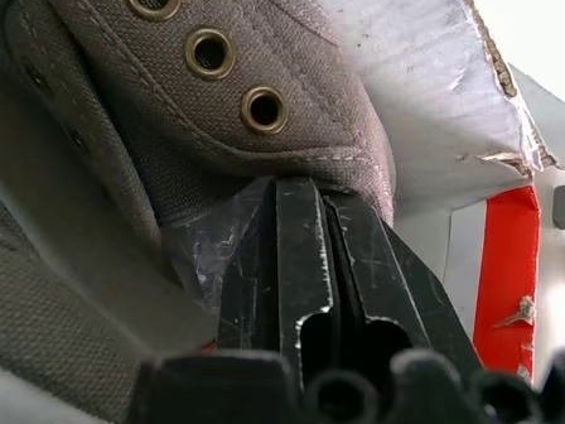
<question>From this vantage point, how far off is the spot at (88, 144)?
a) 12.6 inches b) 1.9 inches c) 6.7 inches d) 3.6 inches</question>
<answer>d)</answer>
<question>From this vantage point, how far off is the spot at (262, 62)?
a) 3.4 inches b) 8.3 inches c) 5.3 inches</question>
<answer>a)</answer>
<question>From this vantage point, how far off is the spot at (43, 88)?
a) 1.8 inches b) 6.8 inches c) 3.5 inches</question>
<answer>c)</answer>
